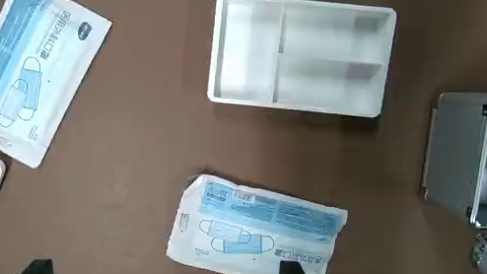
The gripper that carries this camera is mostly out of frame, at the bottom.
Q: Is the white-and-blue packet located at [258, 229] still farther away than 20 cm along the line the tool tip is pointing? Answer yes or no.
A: yes
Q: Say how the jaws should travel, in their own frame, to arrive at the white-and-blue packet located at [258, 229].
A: right 10.4 cm, then down 12.8 cm, then forward 39.6 cm
